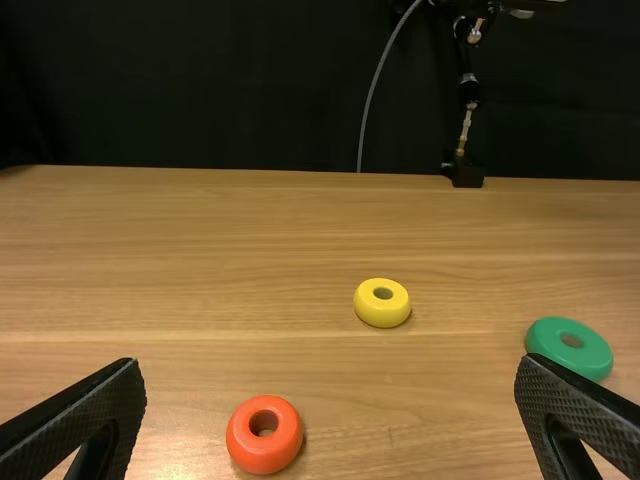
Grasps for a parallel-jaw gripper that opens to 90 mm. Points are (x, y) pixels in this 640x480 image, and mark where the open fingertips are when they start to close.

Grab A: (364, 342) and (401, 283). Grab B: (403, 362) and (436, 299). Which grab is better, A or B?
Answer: A

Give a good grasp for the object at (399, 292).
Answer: [[340, 301], [421, 317]]

